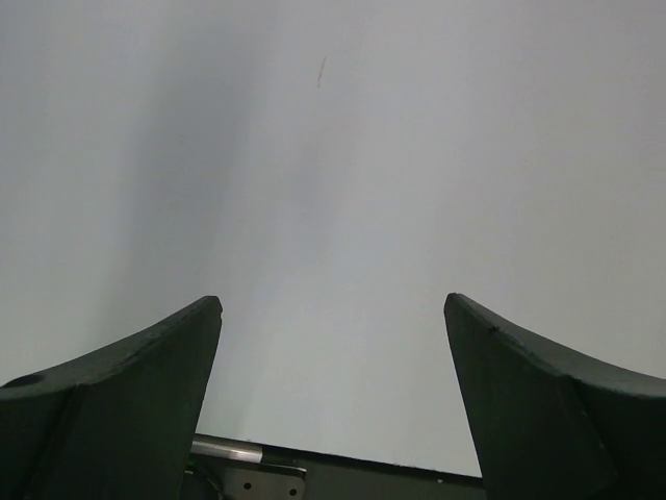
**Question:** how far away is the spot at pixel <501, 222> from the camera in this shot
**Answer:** 37.5cm.

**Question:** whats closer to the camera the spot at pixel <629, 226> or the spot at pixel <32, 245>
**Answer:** The spot at pixel <32, 245>.

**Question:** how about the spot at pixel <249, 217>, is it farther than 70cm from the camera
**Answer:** No.

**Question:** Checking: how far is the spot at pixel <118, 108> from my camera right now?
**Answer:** 30.1cm.

